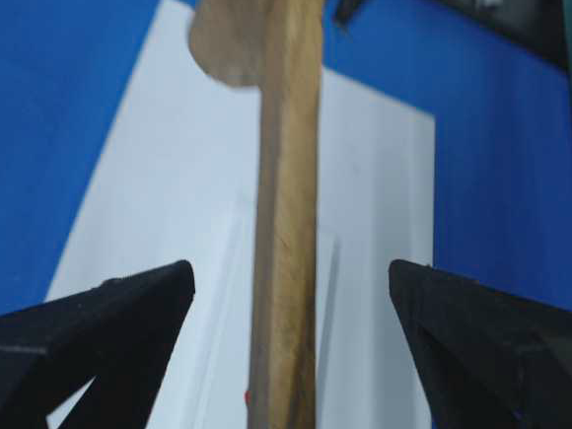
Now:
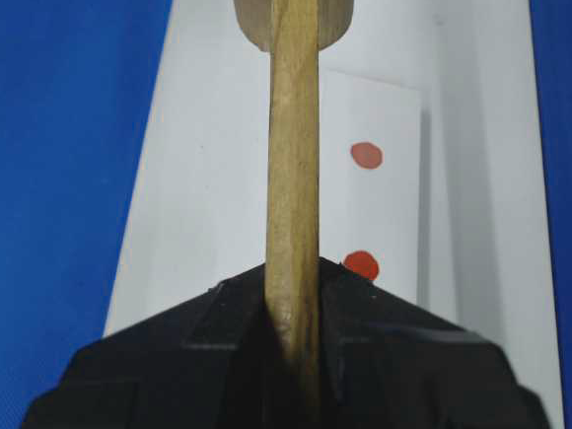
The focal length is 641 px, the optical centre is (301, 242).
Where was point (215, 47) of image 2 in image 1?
[152, 160]
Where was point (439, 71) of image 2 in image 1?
[354, 214]
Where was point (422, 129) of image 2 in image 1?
[333, 266]
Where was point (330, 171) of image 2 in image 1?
[246, 297]
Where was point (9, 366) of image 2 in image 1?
out of view
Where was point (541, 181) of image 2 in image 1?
hidden
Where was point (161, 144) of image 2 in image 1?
[85, 247]
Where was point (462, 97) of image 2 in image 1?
[371, 240]
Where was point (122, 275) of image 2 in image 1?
hidden
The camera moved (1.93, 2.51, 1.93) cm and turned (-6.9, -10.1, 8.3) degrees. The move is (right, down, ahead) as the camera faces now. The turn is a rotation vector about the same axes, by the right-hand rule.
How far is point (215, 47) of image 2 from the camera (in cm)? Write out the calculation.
Match in image 1: (152, 160)
Lens distortion: small
Corrected for the turn = (152, 160) rotated by (6.9, 10.1, -8.3) degrees = (250, 98)
Parallax in y = 98 − 47 = 51 px
Pixels from centre = 98 − 242 = -144 px
Depth = (focal length × move down − pixels from centre × move ahead) ÷ parallax = (641 × 2.51 − (-144) × 1.93) ÷ 51 = (1608.91 − (-277.92)) ÷ 51 = 1886.83 ÷ 51 = 37.0 cm
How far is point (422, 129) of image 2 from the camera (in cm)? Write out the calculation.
Match in image 1: (333, 266)
Lens distortion: small
Corrected for the turn = (333, 266) rotated by (6.9, 10.1, -8.3) degrees = (446, 175)
Parallax in y = 175 − 129 = 46 px
Pixels from centre = 175 − 242 = -67 px
Depth = (focal length × move down − pixels from centre × move ahead) ÷ parallax = (641 × 2.51 − (-67) × 1.93) ÷ 46 = (1608.91 − (-129.31)) ÷ 46 = 1738.22 ÷ 46 = 37.8 cm
